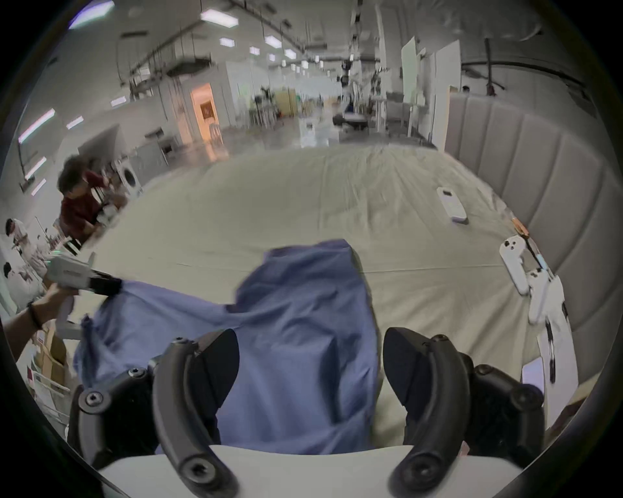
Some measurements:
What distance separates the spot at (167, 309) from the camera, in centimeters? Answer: 24.4 cm
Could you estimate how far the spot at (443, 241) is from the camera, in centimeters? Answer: 30.1 cm
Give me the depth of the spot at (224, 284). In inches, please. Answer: 11.0 in
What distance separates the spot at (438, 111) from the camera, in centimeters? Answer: 183.7 cm
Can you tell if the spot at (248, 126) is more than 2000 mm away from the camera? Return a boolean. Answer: true
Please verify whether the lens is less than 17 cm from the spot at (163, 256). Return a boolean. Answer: false
